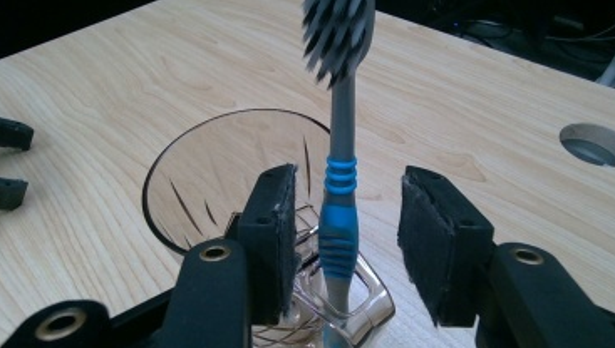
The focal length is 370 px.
camera range to the toothbrush near x=339, y=191 - 82 millimeters
the surface at x=5, y=40 depth (from camera) - 686 millimeters
the surface at x=111, y=32 observed depth - 466 millimeters
distance from the surface at x=111, y=32 to the toothbrush near x=339, y=191 - 493 millimeters
shallower of the surface at x=498, y=318 and the surface at x=268, y=57 - the surface at x=498, y=318
